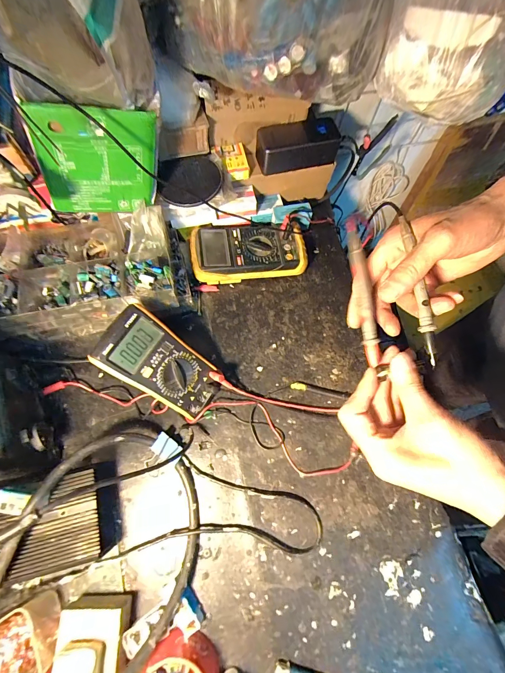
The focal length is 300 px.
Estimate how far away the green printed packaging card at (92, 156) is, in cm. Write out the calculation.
Edges: (30, 141), (156, 141)
Real size ≈ 14.7 cm
Size in the image = 156 - 30 = 126 px
Distance = focal length × real size / size in the image = 300 × 14.7 / 126 = 35.0 cm
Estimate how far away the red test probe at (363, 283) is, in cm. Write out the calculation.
Edges: (351, 217), (376, 367)
Real size ≈ 14.4 cm
Size in the image = √((376 - 351)² + (367 - 217)²) = 152 px
Distance = focal length × real size / size in the image = 300 × 14.4 / 152 = 28.4 cm
